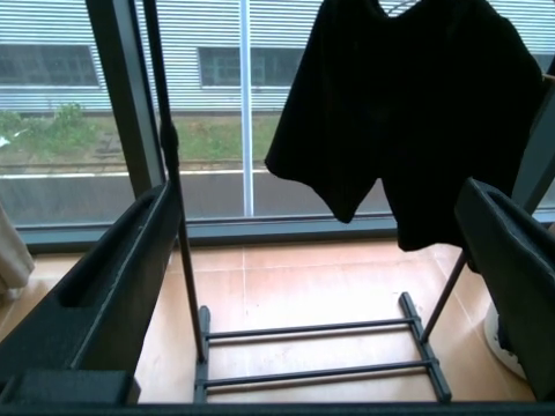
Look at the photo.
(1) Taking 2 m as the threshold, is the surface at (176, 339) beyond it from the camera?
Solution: No
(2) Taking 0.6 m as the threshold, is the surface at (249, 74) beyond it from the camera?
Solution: Yes
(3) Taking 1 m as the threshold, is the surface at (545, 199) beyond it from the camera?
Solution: Yes
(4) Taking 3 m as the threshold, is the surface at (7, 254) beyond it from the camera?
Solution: No
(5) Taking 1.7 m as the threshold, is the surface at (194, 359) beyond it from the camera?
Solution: No
